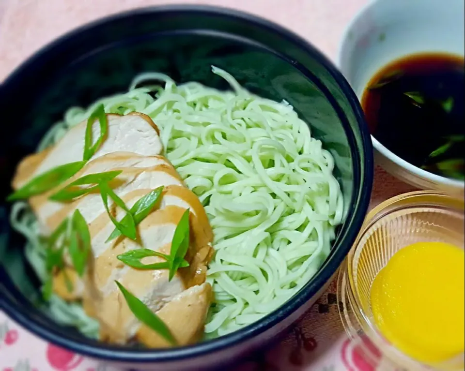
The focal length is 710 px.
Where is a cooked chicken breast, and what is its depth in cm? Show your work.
Location: (152, 233)
Edge pixels: (85, 123), (179, 344)
Apparent size = sqrt((179 - 85)^2 + (344 - 123)^2) = 240 px
True size: about 10.8 cm
Distance from the camera = focal length * true size / apparent size = 710 * 10.8 / 240 = 32.0 cm
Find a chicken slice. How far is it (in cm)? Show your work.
Location: (73, 144)
Edge pixels: (17, 169), (156, 126)
Apparent size = sqrt((156 - 17)^2 + (169 - 126)^2) = 145 px
True size: about 7.2 cm
Distance from the camera = focal length * true size / apparent size = 710 * 7.2 / 145 = 35.3 cm
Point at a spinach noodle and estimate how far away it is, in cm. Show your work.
Location: (234, 190)
Edge pixels: (71, 108), (328, 245)
Apparent size = sqrt((328 - 71)^2 + (245 - 108)^2) = 291 px
True size: about 15.0 cm
Distance from the camera = focal length * true size / apparent size = 710 * 15.0 / 291 = 36.6 cm
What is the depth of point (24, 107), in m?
0.349
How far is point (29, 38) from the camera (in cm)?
48.1
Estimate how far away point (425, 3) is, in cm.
42.8
